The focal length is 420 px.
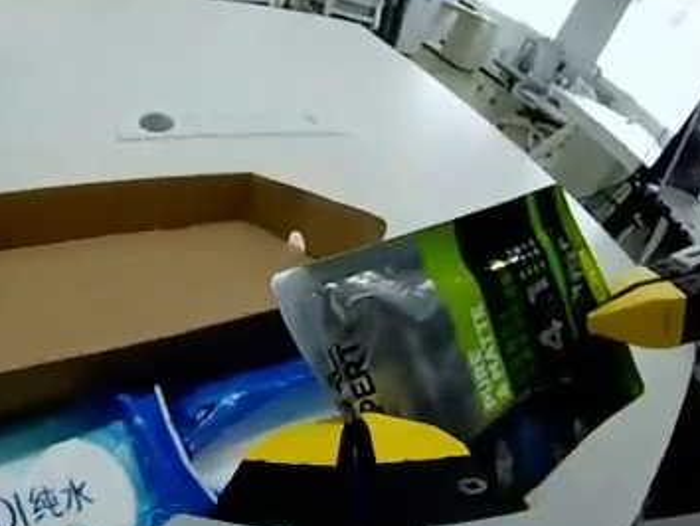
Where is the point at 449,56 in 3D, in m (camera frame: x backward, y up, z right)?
(-4.264, 2.342, 1.139)

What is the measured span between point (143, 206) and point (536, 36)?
4.995m

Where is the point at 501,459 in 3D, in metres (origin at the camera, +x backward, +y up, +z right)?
(-0.155, -0.084, 0.063)

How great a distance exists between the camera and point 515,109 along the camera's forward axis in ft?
12.001

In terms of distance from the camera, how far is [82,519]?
0.422ft

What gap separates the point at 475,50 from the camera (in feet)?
13.531

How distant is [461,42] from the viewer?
4137mm

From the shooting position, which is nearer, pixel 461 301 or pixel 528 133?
pixel 461 301

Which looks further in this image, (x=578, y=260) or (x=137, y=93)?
(x=137, y=93)

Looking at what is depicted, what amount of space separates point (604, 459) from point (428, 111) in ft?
2.091

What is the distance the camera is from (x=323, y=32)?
0.879 m

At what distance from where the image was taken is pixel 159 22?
2.010ft

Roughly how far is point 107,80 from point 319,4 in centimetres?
276.2

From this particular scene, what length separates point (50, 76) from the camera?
39.4 cm

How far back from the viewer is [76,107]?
37.5 cm

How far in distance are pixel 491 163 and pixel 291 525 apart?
0.690 m

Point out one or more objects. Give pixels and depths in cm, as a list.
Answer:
- green pouch (475,325): 14.9 cm
- open box (6,275): 18.9 cm

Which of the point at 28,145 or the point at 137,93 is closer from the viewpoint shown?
the point at 28,145
